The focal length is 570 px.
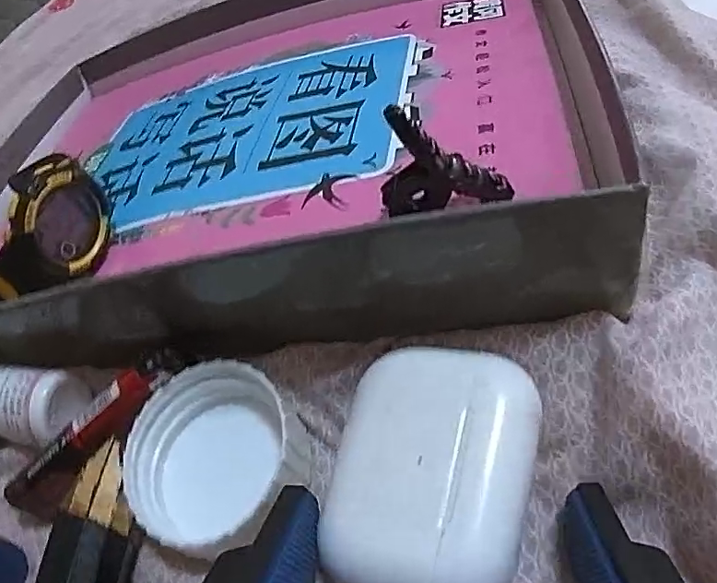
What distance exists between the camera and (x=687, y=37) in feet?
0.618

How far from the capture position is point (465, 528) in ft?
0.333

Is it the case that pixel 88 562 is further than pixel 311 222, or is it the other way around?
pixel 311 222

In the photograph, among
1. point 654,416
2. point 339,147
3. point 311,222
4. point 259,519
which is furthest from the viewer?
point 339,147

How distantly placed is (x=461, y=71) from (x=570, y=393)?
14.7 cm

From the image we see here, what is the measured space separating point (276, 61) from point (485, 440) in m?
0.240

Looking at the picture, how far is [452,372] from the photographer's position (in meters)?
0.123

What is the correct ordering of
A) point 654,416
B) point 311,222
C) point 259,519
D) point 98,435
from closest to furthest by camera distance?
point 654,416, point 259,519, point 98,435, point 311,222

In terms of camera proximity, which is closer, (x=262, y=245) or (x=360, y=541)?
(x=360, y=541)

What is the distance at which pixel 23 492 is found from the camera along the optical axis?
0.487 ft

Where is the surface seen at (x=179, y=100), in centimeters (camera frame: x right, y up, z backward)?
(-10.1, 10.6, -29.0)

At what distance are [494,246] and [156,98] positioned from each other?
0.263m

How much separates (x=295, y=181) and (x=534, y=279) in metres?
0.102

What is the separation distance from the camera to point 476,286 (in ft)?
0.425

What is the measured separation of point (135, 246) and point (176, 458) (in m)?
0.091

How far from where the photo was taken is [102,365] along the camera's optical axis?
0.178m

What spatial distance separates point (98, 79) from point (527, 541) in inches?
15.02

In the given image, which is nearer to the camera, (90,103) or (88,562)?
(88,562)

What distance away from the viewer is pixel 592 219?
109 millimetres

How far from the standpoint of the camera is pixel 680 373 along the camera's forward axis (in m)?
0.109

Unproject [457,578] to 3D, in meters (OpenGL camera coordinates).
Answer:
(0.018, -0.055, -0.098)

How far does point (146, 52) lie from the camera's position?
0.331 meters

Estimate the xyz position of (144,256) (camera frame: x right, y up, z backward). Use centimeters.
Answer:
(-7.9, 1.4, -19.8)
